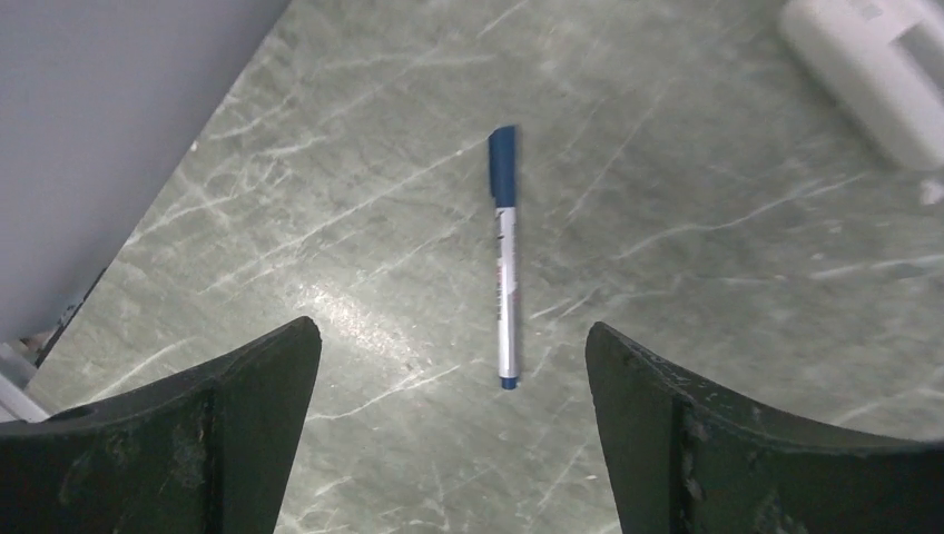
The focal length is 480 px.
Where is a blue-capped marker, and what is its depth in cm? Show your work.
Pixel: (504, 256)
Endpoints: (502, 127), (507, 388)
Span in the image = √((507 - 502)² + (388 - 127)²) = 261 px
Actual span ≈ 14.2 cm
Depth = focal length · actual span / span in the image = 480 · 14.2 / 261 = 26.1 cm
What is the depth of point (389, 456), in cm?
28.8
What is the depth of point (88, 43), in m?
0.210
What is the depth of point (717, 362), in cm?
26.2
